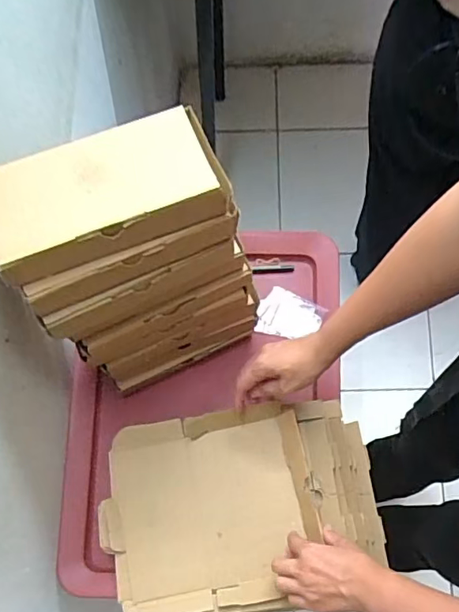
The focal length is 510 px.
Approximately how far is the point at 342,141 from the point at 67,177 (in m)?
1.325

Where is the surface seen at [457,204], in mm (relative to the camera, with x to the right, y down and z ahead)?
(176, -70, 422)

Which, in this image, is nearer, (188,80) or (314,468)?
(314,468)

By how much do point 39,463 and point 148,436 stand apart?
136 mm

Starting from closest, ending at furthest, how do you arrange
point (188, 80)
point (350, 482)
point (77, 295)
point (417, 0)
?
point (77, 295), point (350, 482), point (417, 0), point (188, 80)

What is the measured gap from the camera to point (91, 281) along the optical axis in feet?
1.623

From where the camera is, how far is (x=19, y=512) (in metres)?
0.526

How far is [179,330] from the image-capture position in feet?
2.063

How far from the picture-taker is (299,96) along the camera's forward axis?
1.669 meters

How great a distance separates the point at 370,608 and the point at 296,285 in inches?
18.57

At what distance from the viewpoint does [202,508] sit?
2.020ft

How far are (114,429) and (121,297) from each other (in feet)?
0.796

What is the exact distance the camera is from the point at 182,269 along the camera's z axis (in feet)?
1.761

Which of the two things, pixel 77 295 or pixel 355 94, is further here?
pixel 355 94

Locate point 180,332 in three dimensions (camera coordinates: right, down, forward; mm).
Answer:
(-58, 40, 635)

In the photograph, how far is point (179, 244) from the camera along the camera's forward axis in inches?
19.96

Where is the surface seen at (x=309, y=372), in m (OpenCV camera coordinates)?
(0.090, 0.079, 0.574)

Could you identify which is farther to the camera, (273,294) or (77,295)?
(273,294)

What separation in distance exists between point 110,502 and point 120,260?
0.310 metres

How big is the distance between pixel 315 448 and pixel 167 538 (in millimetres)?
221

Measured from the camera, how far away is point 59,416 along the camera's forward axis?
65.7 centimetres

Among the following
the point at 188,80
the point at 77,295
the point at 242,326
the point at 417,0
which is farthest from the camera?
the point at 188,80

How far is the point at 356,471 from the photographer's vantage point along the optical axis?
24.25 inches
